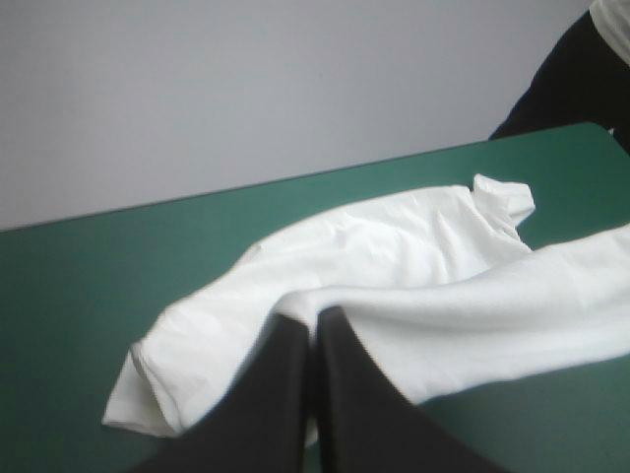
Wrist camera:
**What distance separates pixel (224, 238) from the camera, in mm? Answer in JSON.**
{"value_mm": 508}

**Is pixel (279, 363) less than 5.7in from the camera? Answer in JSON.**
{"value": true}

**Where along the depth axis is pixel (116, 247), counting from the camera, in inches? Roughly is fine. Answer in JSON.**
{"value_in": 19}

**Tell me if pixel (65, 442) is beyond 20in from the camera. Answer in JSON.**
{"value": false}

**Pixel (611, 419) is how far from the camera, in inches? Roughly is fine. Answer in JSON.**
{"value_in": 19}

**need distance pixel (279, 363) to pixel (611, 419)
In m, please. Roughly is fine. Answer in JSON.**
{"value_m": 0.54}

